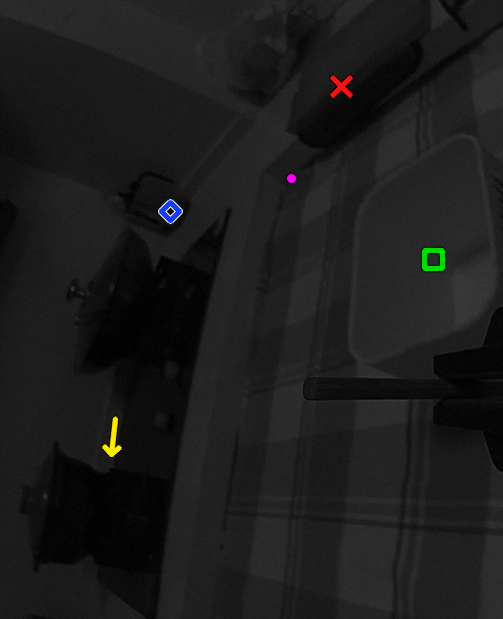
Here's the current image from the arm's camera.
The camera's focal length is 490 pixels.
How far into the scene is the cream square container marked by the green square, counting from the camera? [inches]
16.9 inches.

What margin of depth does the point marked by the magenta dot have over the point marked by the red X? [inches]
8.2 inches.

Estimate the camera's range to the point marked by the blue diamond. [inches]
52.0 inches.

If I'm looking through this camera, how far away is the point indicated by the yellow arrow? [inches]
44.9 inches.

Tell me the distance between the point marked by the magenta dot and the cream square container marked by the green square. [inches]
20.0 inches.

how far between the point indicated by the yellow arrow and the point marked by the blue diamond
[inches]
25.5 inches.

